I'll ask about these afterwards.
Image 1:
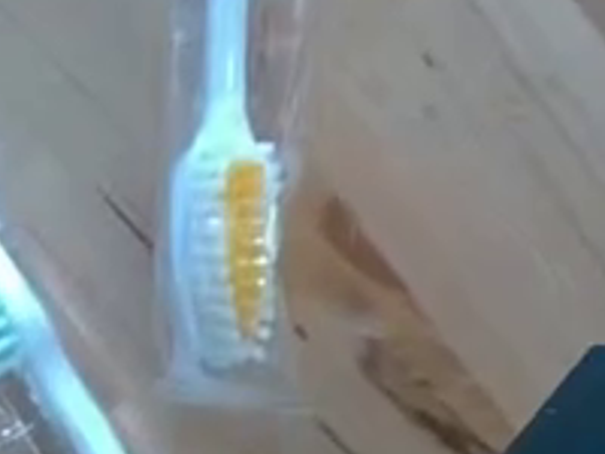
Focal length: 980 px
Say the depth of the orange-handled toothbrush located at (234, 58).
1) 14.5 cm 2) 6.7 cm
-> 1
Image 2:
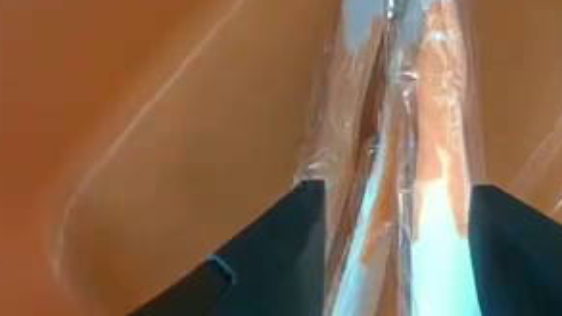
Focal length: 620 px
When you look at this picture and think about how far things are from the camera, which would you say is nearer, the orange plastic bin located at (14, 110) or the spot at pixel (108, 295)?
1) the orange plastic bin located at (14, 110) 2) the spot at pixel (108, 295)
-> 1
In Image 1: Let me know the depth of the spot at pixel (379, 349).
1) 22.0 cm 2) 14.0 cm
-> 2
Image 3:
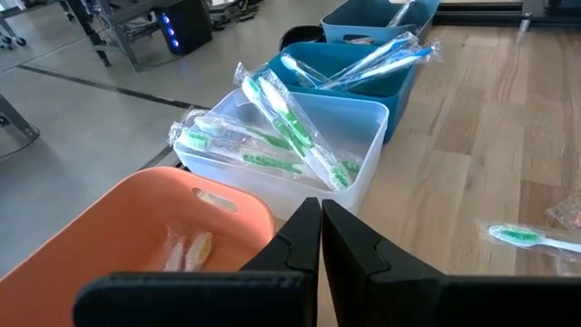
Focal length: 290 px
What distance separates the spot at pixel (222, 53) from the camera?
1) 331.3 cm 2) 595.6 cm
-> 1
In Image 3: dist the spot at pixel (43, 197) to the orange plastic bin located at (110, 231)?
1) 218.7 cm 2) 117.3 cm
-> 1
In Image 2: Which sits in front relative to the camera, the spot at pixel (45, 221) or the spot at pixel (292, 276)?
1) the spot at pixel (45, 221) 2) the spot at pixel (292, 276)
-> 2
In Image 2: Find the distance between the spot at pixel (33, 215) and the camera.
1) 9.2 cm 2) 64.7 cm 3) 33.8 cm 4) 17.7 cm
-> 4
